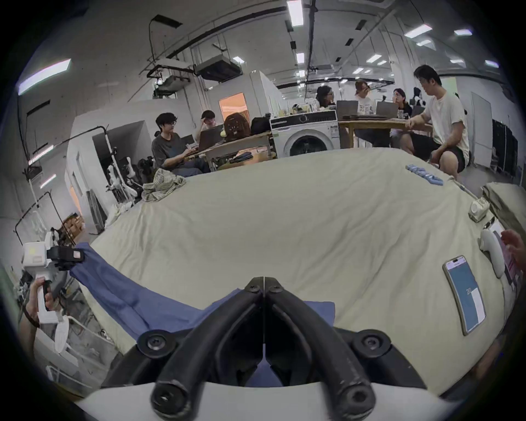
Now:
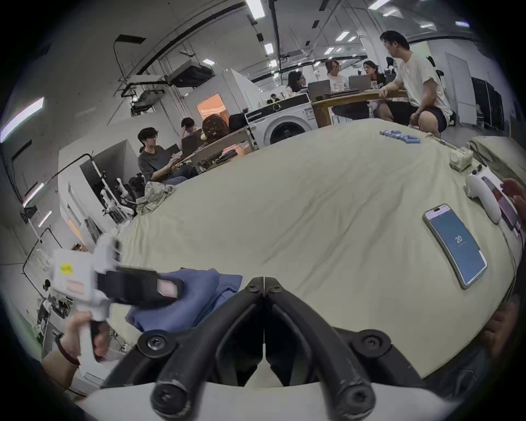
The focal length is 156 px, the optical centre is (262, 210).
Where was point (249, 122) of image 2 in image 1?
[272, 129]
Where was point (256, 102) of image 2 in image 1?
[278, 109]
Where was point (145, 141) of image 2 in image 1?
[162, 126]
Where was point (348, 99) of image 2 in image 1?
[374, 124]
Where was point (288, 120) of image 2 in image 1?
[312, 134]
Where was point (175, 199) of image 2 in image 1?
[185, 193]
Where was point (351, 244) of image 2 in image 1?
[380, 285]
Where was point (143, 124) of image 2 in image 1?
[164, 109]
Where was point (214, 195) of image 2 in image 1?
[230, 199]
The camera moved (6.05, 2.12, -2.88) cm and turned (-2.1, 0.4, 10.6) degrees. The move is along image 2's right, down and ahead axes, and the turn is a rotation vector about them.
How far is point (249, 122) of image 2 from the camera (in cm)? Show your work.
Same point in image 1: (272, 129)
Lens distortion: too large to triangulate
Depth by eye ≈ 124.5 cm
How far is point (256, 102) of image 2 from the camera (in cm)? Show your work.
Same point in image 1: (278, 109)
Lens distortion: too large to triangulate
Depth by eye ≈ 590.9 cm
